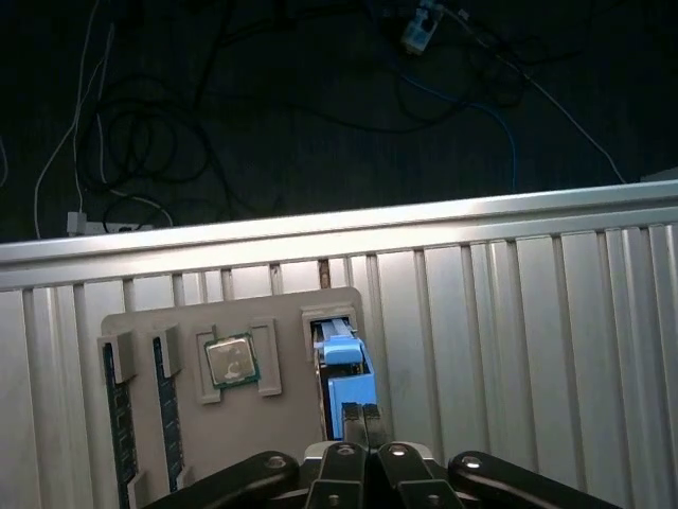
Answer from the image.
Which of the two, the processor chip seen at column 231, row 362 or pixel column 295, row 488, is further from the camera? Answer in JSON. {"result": "processor chip seen at column 231, row 362"}
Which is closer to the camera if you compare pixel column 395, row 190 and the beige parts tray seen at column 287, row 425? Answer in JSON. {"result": "beige parts tray seen at column 287, row 425"}
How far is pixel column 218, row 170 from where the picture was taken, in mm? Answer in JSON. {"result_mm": 1161}
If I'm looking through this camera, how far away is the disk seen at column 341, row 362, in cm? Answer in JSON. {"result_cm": 18.1}
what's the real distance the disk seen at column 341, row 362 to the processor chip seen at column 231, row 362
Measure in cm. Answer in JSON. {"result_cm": 16.5}
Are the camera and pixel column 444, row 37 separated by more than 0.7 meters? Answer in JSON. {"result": true}
